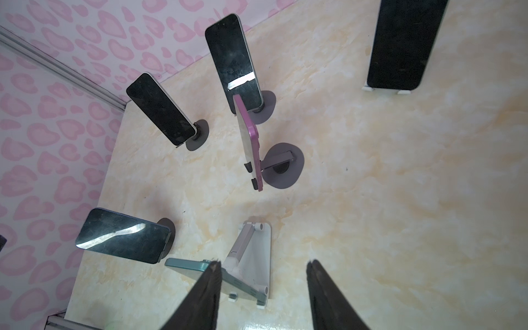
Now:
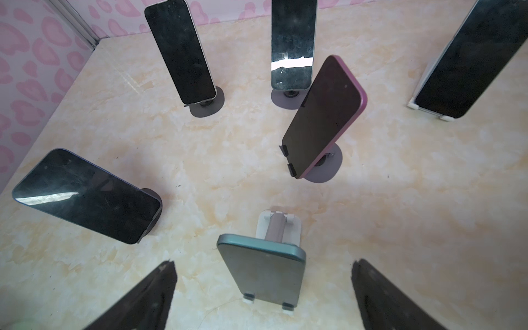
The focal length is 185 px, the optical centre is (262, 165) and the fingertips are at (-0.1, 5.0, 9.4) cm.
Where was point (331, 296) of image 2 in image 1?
[298, 290]
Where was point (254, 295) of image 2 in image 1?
[236, 294]
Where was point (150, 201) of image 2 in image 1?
[161, 230]
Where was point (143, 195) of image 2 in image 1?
[155, 226]
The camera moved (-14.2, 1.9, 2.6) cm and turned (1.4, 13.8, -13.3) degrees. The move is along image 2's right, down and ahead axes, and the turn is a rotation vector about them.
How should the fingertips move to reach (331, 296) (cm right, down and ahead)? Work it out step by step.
In image 1: (298, 290)
Lens distortion: small
Without the rotation = (298, 290) rotated by (-1.4, -13.8, 13.3) degrees = (223, 297)
Shift in x = 223 − 331 = -108 px
Pixels from centre = 223 − 262 = -39 px
Depth = (focal length × move right − pixels from centre × move ahead) ÷ shift = (185 × (-14.2) − (-39) × 2.6) ÷ (-108) = (-2627 − (-101.4)) ÷ (-108) = -2525.6 ÷ (-108) = 23.4 cm
Right of the camera ≈ 8.7 cm
Down from the camera ≈ 15.5 cm
Offset = (right, down, depth) − fingertips = (8.7, 15.5, 23.4) − (-0.1, 5.0, 9.4) = (8.8, 10.5, 14.0) cm
Between the fingers? no
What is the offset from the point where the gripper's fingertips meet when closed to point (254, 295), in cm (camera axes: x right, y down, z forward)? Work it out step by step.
In image 1: (236, 294)
Lens distortion: small
Without the rotation = (236, 294) rotated by (-1.4, -13.8, 13.3) degrees = (154, 297)
Shift in x = 154 − 254 = -100 px
Pixels from centre = 154 − 262 = -108 px
Depth = (focal length × move right − pixels from centre × move ahead) ÷ shift = (185 × (-14.2) − (-108) × 2.6) ÷ (-100) = (-2627 − (-280.8)) ÷ (-100) = -2346.2 ÷ (-100) = 23.5 cm
Right of the camera ≈ -1.1 cm
Down from the camera ≈ 15.4 cm
Offset = (right, down, depth) − fingertips = (-1.1, 15.4, 23.5) − (-0.1, 5.0, 9.4) = (-1.0, 10.4, 14.1) cm
Between the fingers? no
